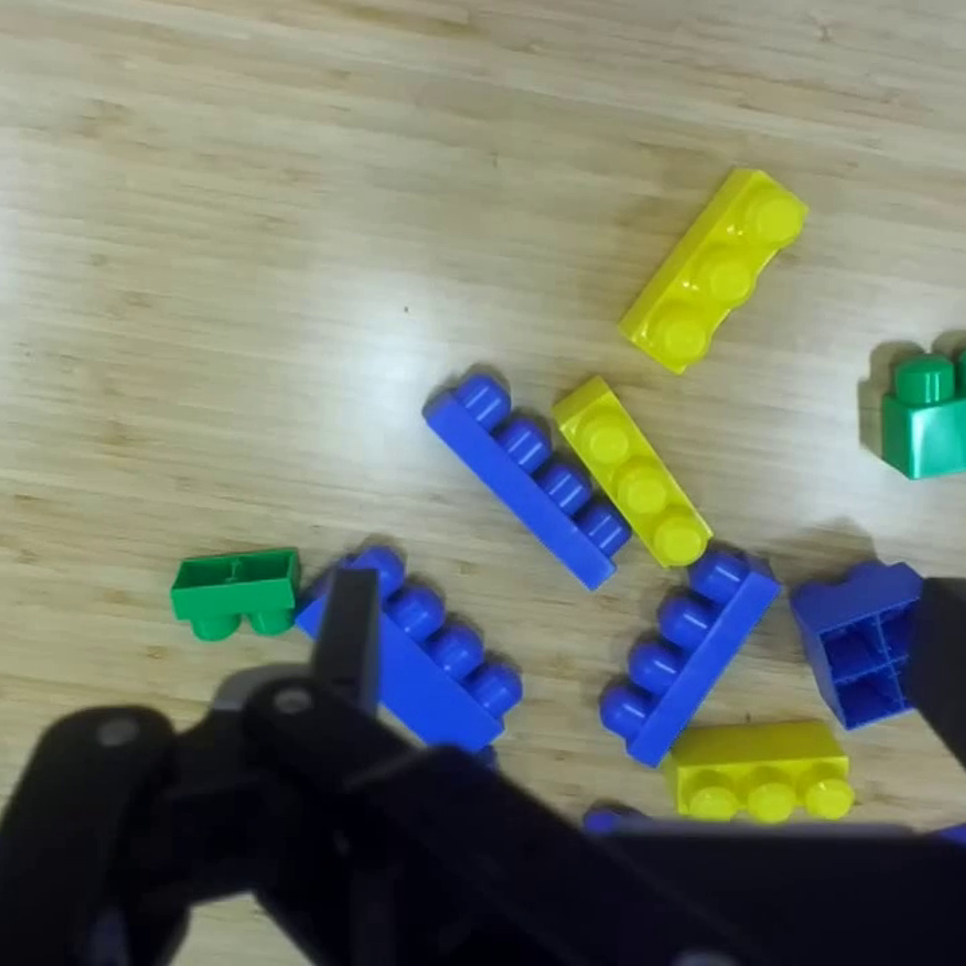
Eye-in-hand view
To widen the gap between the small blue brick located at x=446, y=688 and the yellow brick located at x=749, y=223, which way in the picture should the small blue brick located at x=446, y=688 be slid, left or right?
left

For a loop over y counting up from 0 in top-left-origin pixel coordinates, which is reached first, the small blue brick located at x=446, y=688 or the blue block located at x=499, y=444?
the blue block

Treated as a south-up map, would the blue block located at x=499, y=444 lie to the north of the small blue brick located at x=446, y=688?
no

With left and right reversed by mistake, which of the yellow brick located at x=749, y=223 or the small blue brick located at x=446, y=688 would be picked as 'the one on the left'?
the yellow brick

